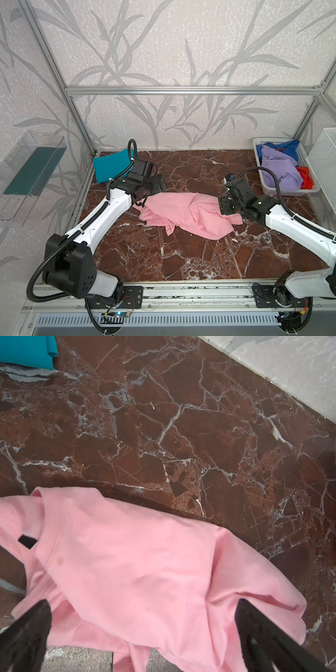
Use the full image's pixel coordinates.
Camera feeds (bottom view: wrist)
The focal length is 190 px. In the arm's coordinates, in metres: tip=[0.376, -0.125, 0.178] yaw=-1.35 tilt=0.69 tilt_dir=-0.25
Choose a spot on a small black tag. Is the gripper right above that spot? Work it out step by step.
Small black tag: pixel (26, 541)
Where the gripper would land: (102, 569)
Offset right in the picture ≈ -0.074 m
Offset up in the picture ≈ 0.028 m
Picture right, in the arm's axes = (cos(yaw), sin(yaw)) = (cos(-1.35), sin(-1.35)) = (0.219, -0.976)
Picture up, in the arm's axes = (-sin(yaw), cos(yaw)) = (0.976, 0.219)
Move = offset right × picture right + offset up × picture up = -0.074 × (0.219, -0.976) + 0.028 × (0.976, 0.219) = (0.011, 0.078) m
New position = tip + move = (0.376, -0.125) + (0.011, 0.078) = (0.387, -0.047) m
Length of the move = √(0.011² + 0.078²) = 0.079 m
Lined up (within 0.02 m)? 0.079 ≥ 0.02, so no
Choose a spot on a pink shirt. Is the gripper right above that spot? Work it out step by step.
Pink shirt: pixel (136, 568)
Where the gripper would land: (102, 569)
Offset right in the picture ≈ 0.042 m
Offset up in the picture ≈ -0.003 m
Picture right, in the arm's axes = (cos(yaw), sin(yaw)) = (cos(-1.35), sin(-1.35)) = (0.219, -0.976)
Picture up, in the arm's axes = (-sin(yaw), cos(yaw)) = (0.976, 0.219)
Move = offset right × picture right + offset up × picture up = 0.042 × (0.219, -0.976) + (-0.003) × (0.976, 0.219) = (0.006, -0.042) m
New position = tip + move = (0.376, -0.125) + (0.006, -0.042) = (0.382, -0.167) m
Length of the move = √(0.006² + (-0.042)²) = 0.042 m
Lined up (within 0.02 m)? 0.042 ≥ 0.02, so no
